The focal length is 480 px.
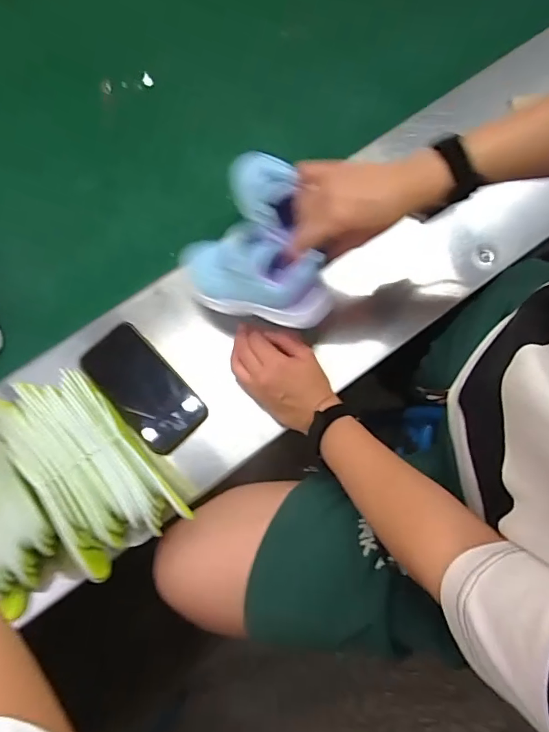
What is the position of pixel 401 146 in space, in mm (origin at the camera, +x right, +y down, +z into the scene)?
(167, -289, 628)

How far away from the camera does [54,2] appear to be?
31.10 inches

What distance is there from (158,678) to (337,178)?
116.9cm

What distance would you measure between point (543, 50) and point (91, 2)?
0.702m

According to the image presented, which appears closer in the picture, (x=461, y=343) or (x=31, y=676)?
(x=31, y=676)

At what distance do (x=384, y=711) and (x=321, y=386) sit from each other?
3.305ft

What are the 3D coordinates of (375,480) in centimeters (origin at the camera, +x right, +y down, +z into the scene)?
(8.5, 9.6, 40.2)

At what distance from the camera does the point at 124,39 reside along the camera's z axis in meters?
0.829

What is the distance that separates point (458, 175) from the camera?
0.417 meters

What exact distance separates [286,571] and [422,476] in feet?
0.522

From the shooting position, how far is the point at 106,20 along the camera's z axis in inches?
31.50

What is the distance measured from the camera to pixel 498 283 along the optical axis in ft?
1.932

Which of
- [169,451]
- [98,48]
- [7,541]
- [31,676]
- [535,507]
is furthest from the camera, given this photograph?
[98,48]

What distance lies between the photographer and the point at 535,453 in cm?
30.4

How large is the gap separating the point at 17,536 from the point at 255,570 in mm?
231

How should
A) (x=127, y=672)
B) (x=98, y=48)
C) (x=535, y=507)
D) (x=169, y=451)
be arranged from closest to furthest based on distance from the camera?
(x=535, y=507) < (x=169, y=451) < (x=98, y=48) < (x=127, y=672)

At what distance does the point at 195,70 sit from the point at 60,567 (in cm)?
85.7

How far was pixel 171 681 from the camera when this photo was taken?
1.112 m

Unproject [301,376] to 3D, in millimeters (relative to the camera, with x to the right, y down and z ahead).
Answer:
(28, 11, 501)

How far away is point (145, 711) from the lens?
1.058 metres

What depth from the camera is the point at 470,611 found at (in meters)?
0.277

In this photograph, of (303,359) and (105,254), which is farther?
(105,254)

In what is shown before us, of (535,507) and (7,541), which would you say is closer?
(535,507)
